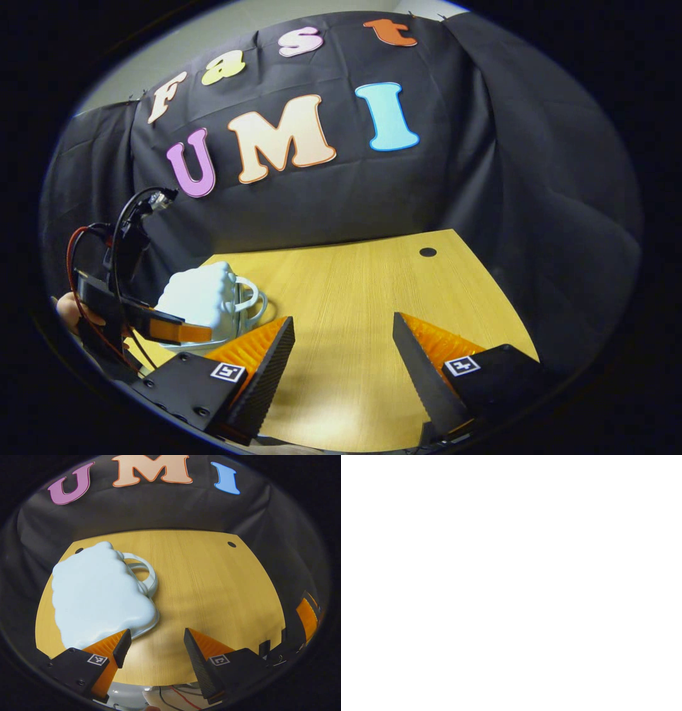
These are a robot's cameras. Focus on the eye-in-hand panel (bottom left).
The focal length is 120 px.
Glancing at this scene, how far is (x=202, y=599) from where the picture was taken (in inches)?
14.66

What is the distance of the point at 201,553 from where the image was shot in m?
0.506

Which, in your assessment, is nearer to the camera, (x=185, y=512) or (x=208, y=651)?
(x=208, y=651)

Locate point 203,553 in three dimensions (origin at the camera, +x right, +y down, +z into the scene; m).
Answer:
(0.157, -0.156, 0.506)

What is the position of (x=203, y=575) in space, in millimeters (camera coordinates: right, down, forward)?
(130, -34, 431)

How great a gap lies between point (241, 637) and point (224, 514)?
0.671 metres

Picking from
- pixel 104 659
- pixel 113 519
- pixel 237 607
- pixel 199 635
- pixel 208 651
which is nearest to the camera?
pixel 104 659

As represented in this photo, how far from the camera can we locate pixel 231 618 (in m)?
0.337

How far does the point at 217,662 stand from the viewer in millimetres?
67

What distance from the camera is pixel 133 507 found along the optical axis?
414mm

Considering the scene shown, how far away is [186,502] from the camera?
41.5cm

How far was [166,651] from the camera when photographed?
265 mm

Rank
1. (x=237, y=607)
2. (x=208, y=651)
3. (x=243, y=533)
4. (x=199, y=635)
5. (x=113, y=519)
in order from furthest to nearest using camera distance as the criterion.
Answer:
(x=243, y=533), (x=113, y=519), (x=237, y=607), (x=199, y=635), (x=208, y=651)

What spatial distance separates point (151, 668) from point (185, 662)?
0.098m

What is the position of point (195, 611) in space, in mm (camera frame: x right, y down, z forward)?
(81, 102, 345)

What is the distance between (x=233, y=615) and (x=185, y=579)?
232mm

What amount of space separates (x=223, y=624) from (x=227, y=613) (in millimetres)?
47

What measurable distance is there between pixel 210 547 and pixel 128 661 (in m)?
0.641

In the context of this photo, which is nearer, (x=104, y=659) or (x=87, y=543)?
(x=104, y=659)

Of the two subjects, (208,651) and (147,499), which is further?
(147,499)

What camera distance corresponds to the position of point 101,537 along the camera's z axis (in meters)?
0.549

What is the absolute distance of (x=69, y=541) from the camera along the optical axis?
0.490 metres

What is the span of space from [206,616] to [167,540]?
43.7cm
